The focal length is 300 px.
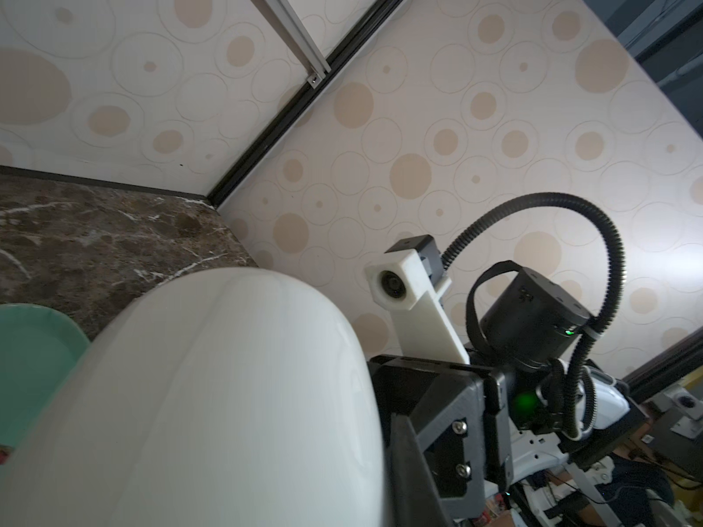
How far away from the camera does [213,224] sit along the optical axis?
0.740 m

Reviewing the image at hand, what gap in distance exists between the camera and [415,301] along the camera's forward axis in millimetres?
178

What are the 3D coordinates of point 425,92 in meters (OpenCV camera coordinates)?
(0.182, -0.388, 0.702)

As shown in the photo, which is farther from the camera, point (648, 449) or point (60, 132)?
point (648, 449)

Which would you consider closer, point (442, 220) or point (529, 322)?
point (529, 322)

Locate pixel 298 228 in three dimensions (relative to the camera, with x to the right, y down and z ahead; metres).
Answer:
(-0.141, -0.090, 0.828)

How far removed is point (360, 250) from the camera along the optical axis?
789 millimetres

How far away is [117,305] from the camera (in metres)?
0.432

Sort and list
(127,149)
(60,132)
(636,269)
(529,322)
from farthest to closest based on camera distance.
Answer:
1. (636,269)
2. (127,149)
3. (60,132)
4. (529,322)

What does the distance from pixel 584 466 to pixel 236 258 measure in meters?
0.740

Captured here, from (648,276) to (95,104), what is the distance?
1107 mm

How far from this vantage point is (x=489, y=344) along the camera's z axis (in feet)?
0.768

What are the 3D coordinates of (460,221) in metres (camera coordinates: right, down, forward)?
(0.273, -0.097, 0.713)

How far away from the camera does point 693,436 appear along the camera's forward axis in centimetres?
54.4

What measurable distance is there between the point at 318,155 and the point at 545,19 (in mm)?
593

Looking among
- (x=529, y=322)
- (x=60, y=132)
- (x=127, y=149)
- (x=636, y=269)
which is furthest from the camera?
(x=636, y=269)

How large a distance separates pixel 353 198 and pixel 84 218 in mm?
515

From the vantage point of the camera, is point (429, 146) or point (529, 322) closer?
point (529, 322)

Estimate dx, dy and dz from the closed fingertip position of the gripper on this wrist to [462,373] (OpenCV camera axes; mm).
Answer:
(59, 11, 76)

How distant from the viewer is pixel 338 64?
721 mm

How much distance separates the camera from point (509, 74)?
2.131 ft

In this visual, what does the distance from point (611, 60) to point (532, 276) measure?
70.6cm

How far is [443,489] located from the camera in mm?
155

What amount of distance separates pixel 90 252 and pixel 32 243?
58 millimetres

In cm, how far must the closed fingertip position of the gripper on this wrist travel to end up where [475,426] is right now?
9.3

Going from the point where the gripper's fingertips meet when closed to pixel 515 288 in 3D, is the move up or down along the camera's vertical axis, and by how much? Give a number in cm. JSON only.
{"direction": "up", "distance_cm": 3.1}

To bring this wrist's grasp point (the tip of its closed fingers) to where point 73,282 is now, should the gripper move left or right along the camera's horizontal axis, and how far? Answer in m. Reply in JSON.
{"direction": "left", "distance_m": 0.362}
